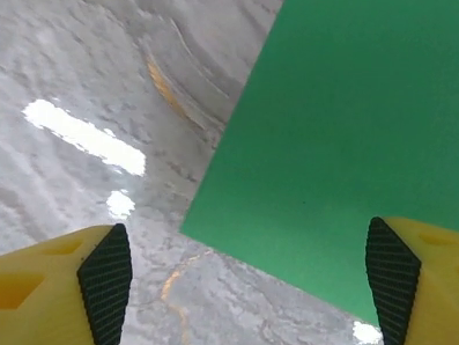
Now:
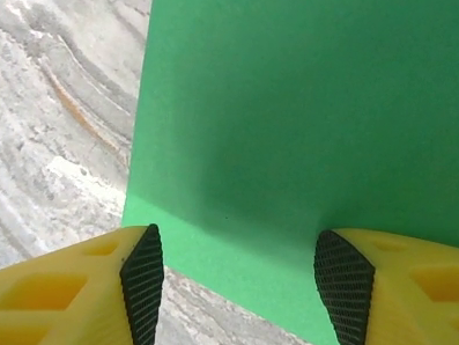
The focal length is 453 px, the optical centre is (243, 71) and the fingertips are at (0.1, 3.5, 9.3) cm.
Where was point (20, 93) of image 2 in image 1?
[102, 69]
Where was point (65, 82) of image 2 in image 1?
[163, 63]
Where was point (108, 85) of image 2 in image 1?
[212, 68]
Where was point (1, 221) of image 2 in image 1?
[24, 207]
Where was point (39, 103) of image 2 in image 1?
[124, 81]
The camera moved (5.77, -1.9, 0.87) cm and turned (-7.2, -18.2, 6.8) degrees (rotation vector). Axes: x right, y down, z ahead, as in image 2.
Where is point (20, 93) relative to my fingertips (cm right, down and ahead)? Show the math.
In image 1: (102, 69)
Lens distortion: small
Without the rotation = (102, 69) rotated by (7.2, 18.2, -6.8) degrees = (247, 21)
Parallax in x = 247 - 20 = 227 px
Pixels from centre = 247 - 243 = 4 px
Depth = (focal length × move right - pixels from centre × move ahead) / parallax = (453 × 5.77 - 4 × 0.87) / 227 = (2613.81 - 3.48) / 227 = 2610.33 / 227 = 11.5 cm
Right of the camera = (x - centre x) × depth / focal length = (20 - 243) × 11.5 / 453 = -5.7 cm
Down from the camera = (y - centre y) × depth / focal length = (93 - 71) × 11.5 / 453 = 0.6 cm
From the fingertips = (right, down, depth) - fingertips = (-5.7, 0.6, 11.5) - (0.1, 3.5, 9.3) = (-5.8, -2.9, 2.2) cm
Between the fingers? no
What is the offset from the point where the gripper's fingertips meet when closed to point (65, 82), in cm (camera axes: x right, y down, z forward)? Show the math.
In image 1: (163, 63)
Lens distortion: small
Without the rotation = (163, 63) rotated by (7.2, 18.2, -6.8) degrees = (304, 6)
Parallax in x = 304 - 65 = 239 px
Pixels from centre = 304 - 243 = 61 px
Depth = (focal length × move right - pixels from centre × move ahead) / parallax = (453 × 5.77 - 61 × 0.87) / 239 = (2613.81 - 53.07) / 239 = 2560.74 / 239 = 10.7 cm
Right of the camera = (x - centre x) × depth / focal length = (65 - 243) × 10.7 / 453 = -4.2 cm
Down from the camera = (y - centre y) × depth / focal length = (82 - 71) × 10.7 / 453 = 0.3 cm
From the fingertips = (right, down, depth) - fingertips = (-4.2, 0.3, 10.7) - (0.1, 3.5, 9.3) = (-4.3, -3.2, 1.4) cm
Between the fingers? no
